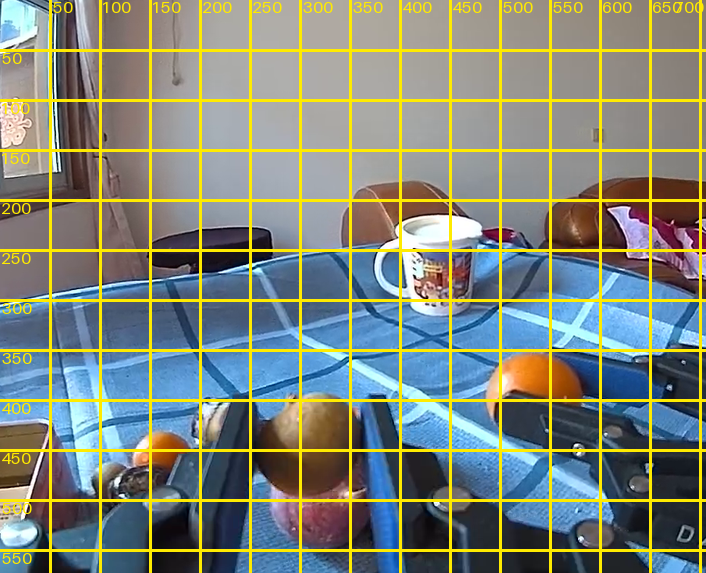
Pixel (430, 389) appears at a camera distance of 36 cm.
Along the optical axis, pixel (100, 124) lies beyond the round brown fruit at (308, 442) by 203 cm.
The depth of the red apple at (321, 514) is 19 cm.
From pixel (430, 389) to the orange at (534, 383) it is 20 cm.
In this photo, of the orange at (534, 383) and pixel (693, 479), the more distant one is the orange at (534, 383).
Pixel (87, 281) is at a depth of 214 cm.
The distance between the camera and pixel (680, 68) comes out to 255 cm.
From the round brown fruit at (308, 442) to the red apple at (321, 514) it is 11 cm.
